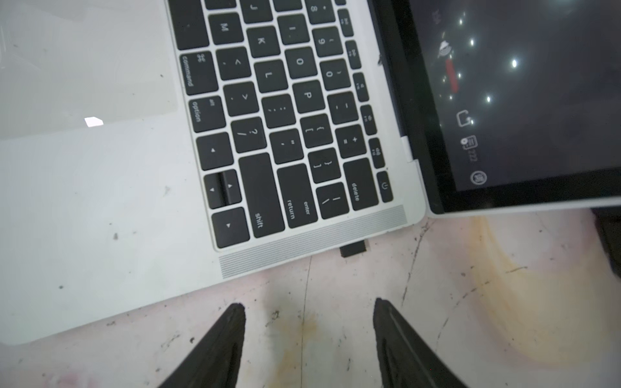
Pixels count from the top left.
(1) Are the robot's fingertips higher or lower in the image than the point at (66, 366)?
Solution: Higher.
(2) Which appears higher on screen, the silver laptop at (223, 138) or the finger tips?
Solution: The silver laptop at (223, 138).
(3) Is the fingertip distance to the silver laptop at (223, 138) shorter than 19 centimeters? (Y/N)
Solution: Y.
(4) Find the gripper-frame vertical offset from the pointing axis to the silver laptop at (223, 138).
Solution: Up: 5.9 centimeters.
